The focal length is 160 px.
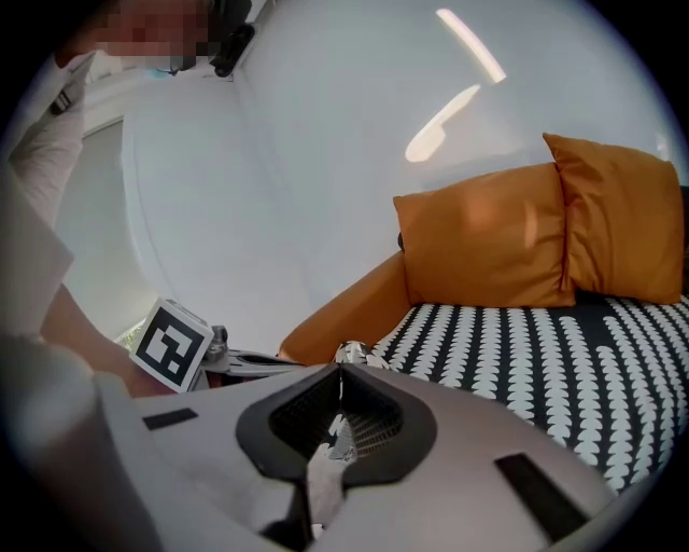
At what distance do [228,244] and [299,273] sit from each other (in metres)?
0.548

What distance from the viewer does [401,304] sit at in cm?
52.0

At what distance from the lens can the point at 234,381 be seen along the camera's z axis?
0.142 m

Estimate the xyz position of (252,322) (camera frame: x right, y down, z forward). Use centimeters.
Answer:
(-62.0, 29.3, 100.7)

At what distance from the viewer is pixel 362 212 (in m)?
0.775

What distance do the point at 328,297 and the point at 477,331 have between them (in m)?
1.041

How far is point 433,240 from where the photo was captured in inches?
16.55

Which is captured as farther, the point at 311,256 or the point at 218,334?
the point at 311,256

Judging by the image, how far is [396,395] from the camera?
63 millimetres

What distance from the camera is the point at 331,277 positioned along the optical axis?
1.142 meters

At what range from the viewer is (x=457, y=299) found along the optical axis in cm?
42.5

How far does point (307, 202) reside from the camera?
0.959 metres

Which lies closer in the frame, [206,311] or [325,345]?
[325,345]

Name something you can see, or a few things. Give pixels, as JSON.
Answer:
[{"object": "blanket", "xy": [560, 345]}]

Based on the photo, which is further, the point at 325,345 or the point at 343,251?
the point at 343,251

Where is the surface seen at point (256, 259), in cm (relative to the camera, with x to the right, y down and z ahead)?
(-59.0, -14.0, 102.6)

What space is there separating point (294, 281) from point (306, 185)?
68.3 cm

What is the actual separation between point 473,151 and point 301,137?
2.901ft
